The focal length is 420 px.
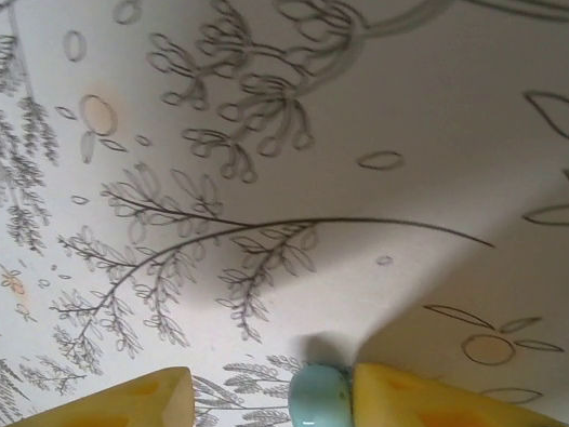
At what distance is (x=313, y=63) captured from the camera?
64 mm

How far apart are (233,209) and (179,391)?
3.8cm

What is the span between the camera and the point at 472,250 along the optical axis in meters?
0.07

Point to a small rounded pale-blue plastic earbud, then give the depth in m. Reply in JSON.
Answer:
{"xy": [321, 405], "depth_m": 0.093}

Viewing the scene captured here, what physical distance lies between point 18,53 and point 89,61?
2.0 cm

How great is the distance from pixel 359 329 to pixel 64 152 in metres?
0.08

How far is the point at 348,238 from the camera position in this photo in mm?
78

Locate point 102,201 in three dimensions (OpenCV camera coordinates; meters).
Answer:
(-0.045, -0.003, 0.102)

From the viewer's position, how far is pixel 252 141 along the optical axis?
7.5 cm

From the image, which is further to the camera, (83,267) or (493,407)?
(83,267)

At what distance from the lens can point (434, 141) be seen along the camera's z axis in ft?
0.21

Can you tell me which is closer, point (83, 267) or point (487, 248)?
point (487, 248)

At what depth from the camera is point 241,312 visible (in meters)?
0.10

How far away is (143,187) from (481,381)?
0.266 feet

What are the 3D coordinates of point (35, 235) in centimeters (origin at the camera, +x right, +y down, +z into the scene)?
(-7.5, 0.7, 12.4)

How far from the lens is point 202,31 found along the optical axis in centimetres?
6.8

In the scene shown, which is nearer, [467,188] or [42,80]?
[467,188]

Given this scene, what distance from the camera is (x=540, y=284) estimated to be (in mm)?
68
